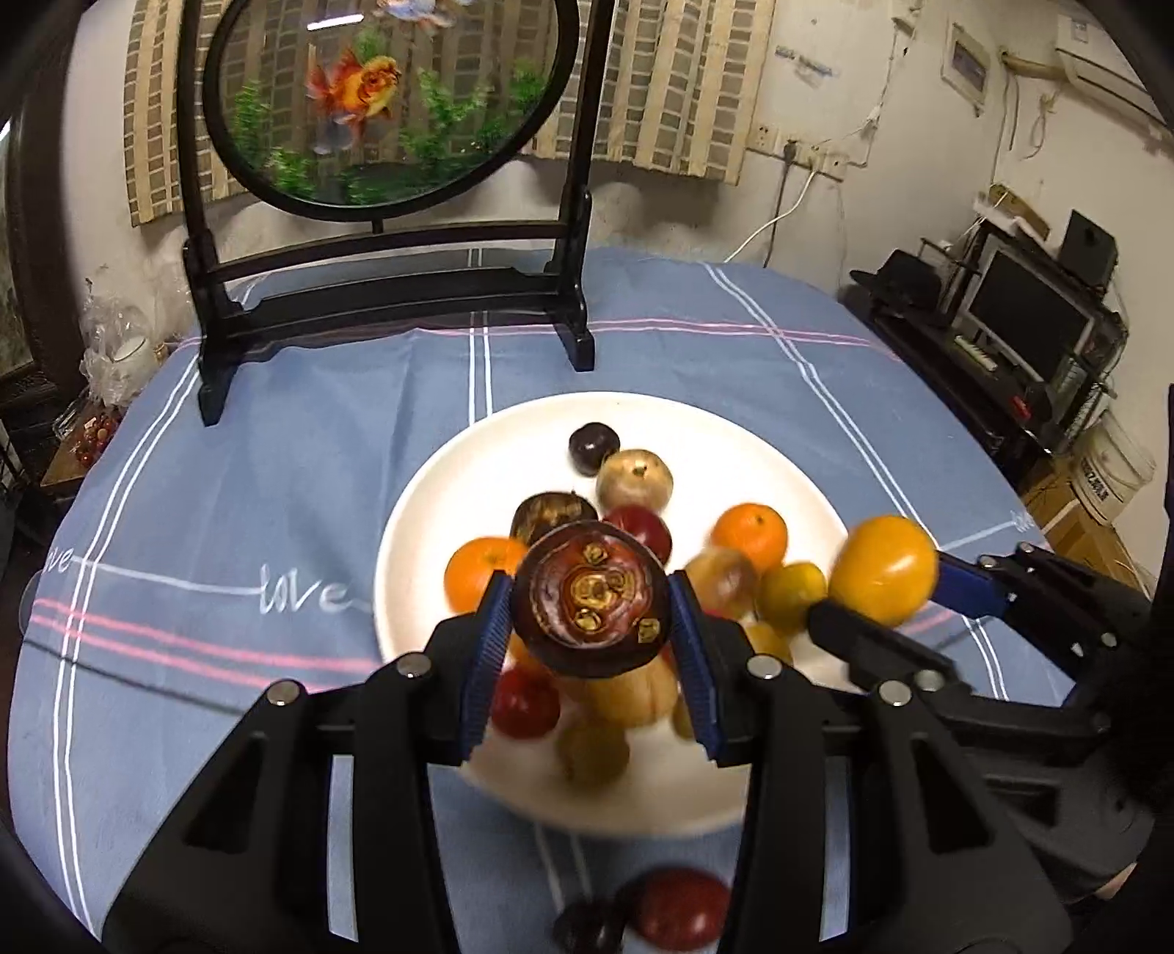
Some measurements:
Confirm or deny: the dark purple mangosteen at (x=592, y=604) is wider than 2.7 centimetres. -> Yes
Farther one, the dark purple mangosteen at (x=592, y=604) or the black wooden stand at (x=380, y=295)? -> The black wooden stand
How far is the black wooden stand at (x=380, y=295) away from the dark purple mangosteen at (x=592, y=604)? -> 35.5 centimetres
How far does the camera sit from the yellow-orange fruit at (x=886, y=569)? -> 11.0 centimetres
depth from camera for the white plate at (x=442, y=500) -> 23.3 centimetres
